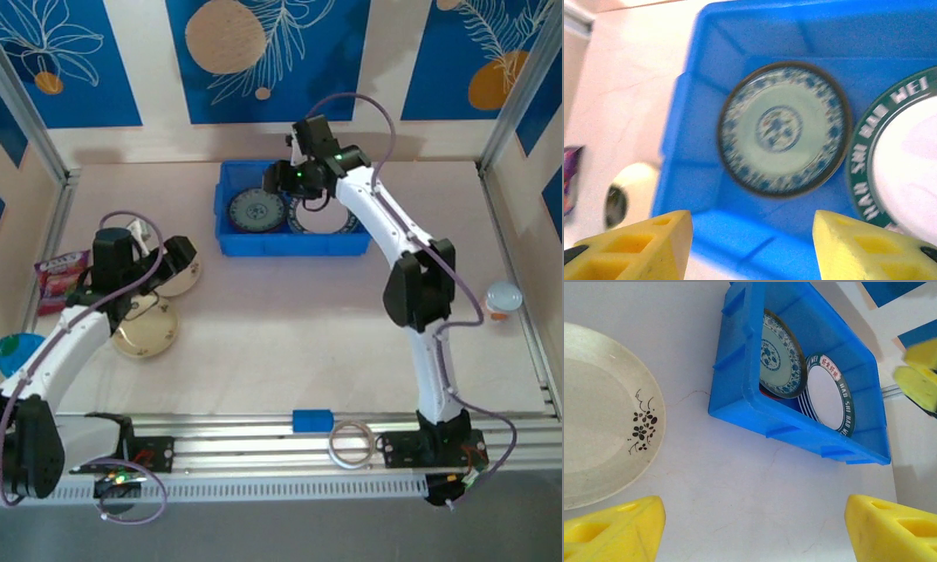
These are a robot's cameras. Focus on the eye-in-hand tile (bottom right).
Q1. The cream plate near (604, 416) is to the right of the end effector, true? Answer yes or no.
A1. No

Q2. Tell me how far into the scene the cream plate near (604, 416) sits, measured from the camera.
A2. Its depth is about 207 millimeters.

